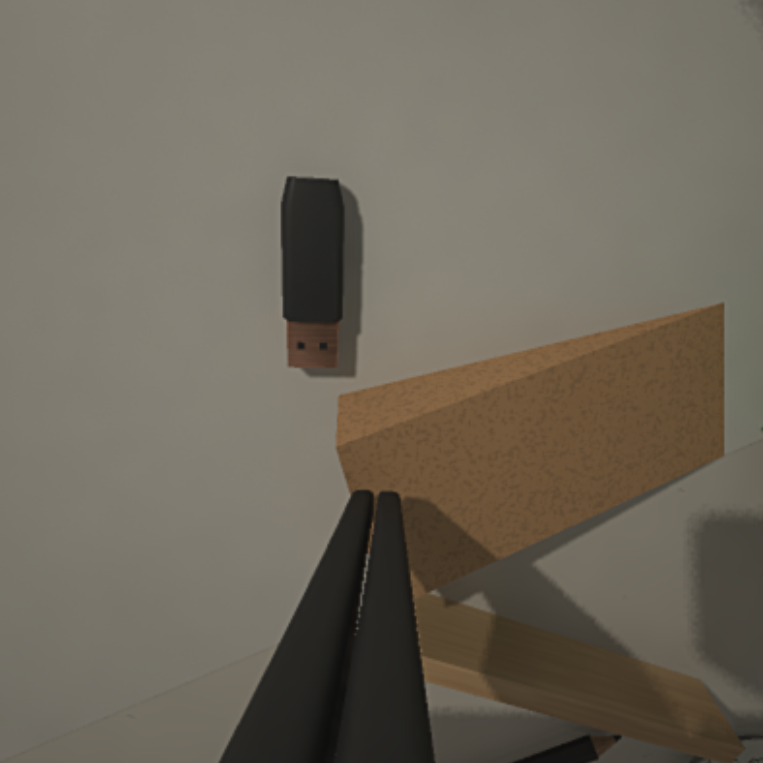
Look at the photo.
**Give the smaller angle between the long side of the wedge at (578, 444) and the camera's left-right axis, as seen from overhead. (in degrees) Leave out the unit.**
13

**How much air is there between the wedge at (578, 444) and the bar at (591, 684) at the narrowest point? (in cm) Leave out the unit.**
2.1

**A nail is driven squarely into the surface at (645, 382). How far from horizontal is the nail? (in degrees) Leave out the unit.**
76

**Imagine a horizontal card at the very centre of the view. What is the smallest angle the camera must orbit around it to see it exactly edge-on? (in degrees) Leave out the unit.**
66

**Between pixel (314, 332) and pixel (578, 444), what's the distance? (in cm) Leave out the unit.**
7.3

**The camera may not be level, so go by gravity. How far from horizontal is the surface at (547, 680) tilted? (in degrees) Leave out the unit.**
89

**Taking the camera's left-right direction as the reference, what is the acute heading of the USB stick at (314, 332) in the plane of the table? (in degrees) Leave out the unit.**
88

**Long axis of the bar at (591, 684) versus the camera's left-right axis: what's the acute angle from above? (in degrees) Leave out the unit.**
25

